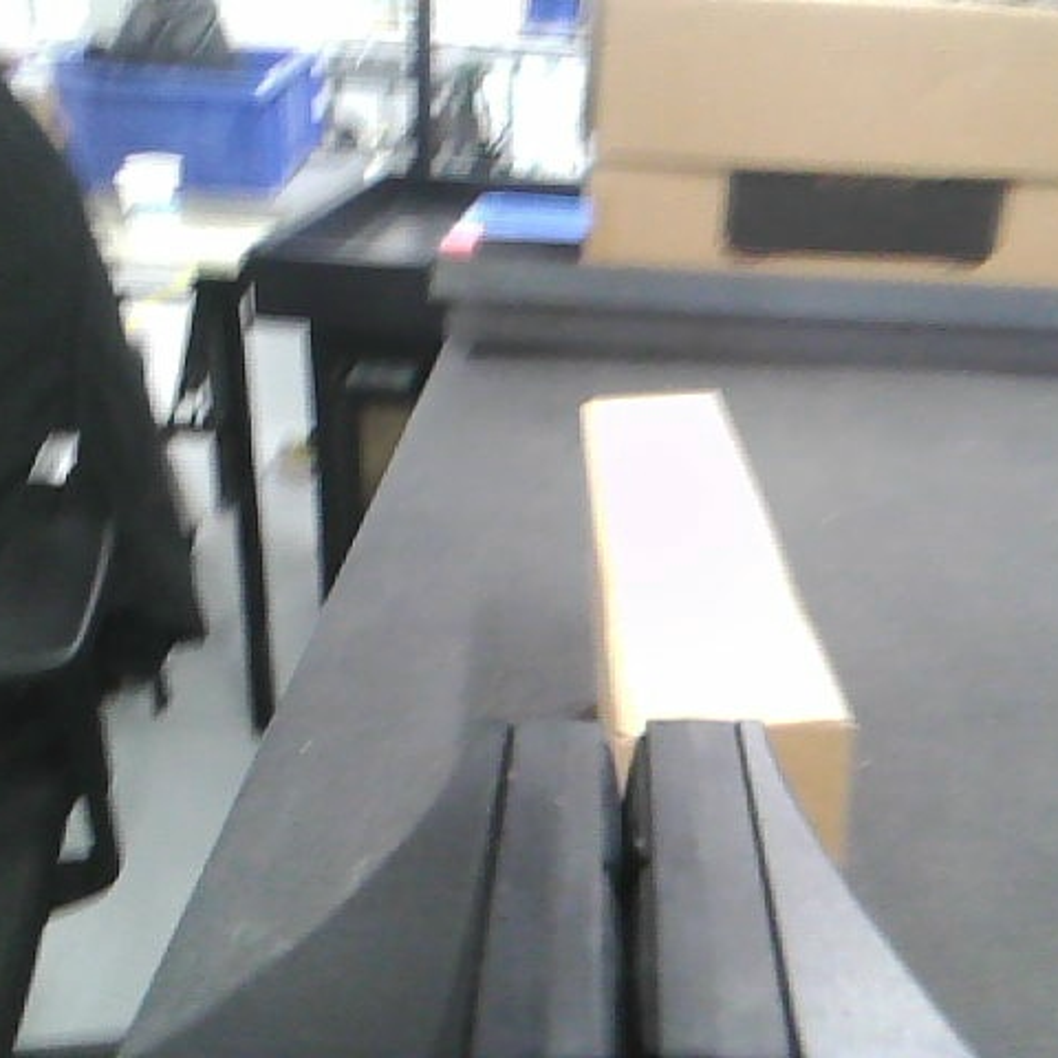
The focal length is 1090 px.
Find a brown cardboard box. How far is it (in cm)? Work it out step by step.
Position in the image: (708, 638)
Endpoints: (600, 635), (809, 621)
Size in the image = sqrt((809 - 600)**2 + (635 - 621)**2) = 209 px
True size ~ 5.8 cm
Depth = focal length * true size / size in the image = 1090 * 5.8 / 209 = 30.2 cm
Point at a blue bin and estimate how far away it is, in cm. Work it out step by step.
Position in the image: (243, 126)
Endpoints: (189, 69), (189, 186)
Size in the image = 186 - 69 = 117 px
True size ~ 16.3 cm
Depth = focal length * true size / size in the image = 1090 * 16.3 / 117 = 151.9 cm
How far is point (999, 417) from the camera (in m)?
0.883
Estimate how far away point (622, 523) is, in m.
0.355
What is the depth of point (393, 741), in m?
0.485
